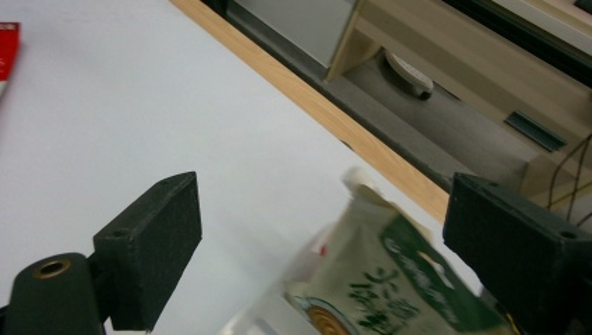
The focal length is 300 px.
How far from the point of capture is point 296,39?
64.40 inches

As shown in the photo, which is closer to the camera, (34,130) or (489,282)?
(489,282)

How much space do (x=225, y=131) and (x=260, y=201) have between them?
115 millimetres

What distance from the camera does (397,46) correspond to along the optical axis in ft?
4.471

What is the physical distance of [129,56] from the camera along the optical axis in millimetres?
446

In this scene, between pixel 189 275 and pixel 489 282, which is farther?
pixel 189 275

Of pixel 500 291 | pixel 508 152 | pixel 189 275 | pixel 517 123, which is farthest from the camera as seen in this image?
pixel 508 152

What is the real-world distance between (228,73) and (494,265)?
473 mm

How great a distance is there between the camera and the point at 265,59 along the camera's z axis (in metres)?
0.574

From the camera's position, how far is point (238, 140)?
405 millimetres

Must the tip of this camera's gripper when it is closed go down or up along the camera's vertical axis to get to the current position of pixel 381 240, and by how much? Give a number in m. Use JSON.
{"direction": "down", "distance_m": 0.045}

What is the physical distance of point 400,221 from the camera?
0.183 metres

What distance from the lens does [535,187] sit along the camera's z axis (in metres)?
1.473

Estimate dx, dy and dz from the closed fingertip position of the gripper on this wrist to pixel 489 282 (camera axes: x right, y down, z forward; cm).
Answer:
(4.2, 2.4, -3.3)

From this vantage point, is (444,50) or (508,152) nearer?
(444,50)

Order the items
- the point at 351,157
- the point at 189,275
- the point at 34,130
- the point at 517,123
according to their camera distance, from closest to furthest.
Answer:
1. the point at 189,275
2. the point at 34,130
3. the point at 351,157
4. the point at 517,123

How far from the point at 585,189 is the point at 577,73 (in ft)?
2.120

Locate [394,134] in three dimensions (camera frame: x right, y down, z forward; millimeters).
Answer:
(503, -165, 1543)

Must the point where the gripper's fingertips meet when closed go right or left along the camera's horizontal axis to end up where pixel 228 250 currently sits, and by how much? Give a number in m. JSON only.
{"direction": "left", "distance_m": 0.078}

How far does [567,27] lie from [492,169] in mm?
876

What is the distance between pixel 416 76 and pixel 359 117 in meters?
0.542

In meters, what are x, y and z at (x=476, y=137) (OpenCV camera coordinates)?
(1.051, -0.172, 1.748)

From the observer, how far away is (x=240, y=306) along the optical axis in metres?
0.281

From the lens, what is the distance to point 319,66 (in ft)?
5.359

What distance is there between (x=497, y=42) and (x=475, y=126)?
79.2cm

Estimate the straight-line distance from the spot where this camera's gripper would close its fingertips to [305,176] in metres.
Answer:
0.287

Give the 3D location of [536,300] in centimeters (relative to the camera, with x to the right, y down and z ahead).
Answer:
(5.3, 2.9, 6.6)
